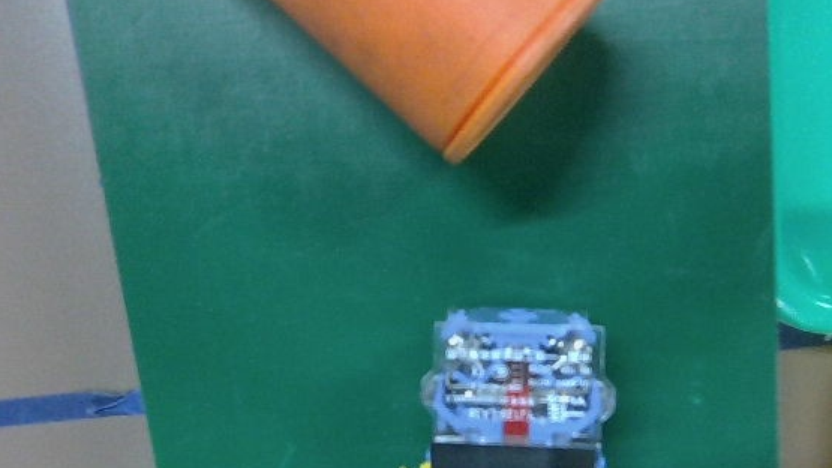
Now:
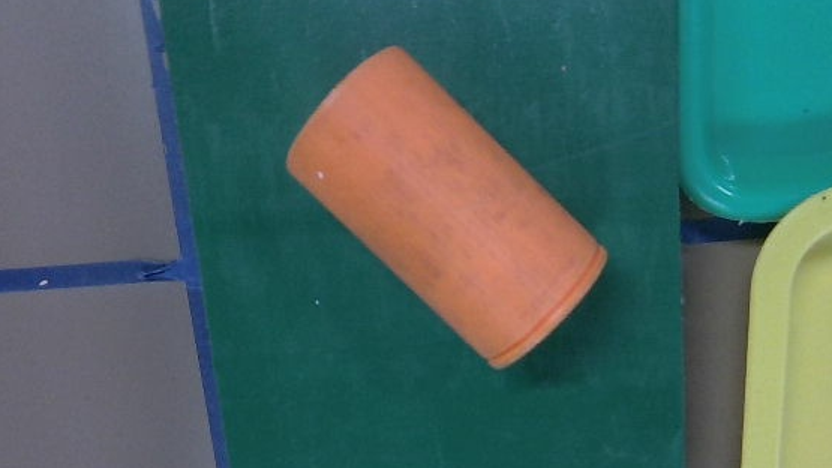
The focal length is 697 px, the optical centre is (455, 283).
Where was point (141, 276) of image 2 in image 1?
[92, 411]
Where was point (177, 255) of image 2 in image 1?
[135, 385]
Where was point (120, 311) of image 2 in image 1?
[68, 453]
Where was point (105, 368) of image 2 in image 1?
out of view
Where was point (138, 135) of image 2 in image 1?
[83, 244]
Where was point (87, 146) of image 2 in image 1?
[22, 258]
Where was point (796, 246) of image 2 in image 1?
out of view
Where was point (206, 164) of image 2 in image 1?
[156, 311]
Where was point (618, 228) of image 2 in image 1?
[700, 377]
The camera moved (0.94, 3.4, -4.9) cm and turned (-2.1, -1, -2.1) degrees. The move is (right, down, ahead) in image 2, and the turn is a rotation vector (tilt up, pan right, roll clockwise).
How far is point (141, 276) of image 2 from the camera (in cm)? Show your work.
In image 1: (92, 411)
Lens distortion: small
With the camera's turn undone = (92, 411) rotated by (2.1, 1, 2.1) degrees = (105, 371)
Parallax in y = 371 - 276 = 95 px
Pixels from centre = 371 - 283 = 88 px
Depth = (focal length * move down - pixels from centre * move ahead) / parallax = (697 * 3.4 - 88 * (-4.9)) / 95 = (2369.8 - (-431.2)) / 95 = 2801 / 95 = 29.5 cm
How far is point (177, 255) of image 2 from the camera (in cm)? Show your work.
In image 1: (135, 385)
Lens distortion: small
With the camera's turn undone = (135, 385) rotated by (2.1, 1, 2.1) degrees = (148, 347)
Parallax in y = 347 - 255 = 92 px
Pixels from centre = 347 - 283 = 64 px
Depth = (focal length * move down - pixels from centre * move ahead) / parallax = (697 * 3.4 - 64 * (-4.9)) / 92 = (2369.8 - (-313.6)) / 92 = 2683.4 / 92 = 29.2 cm
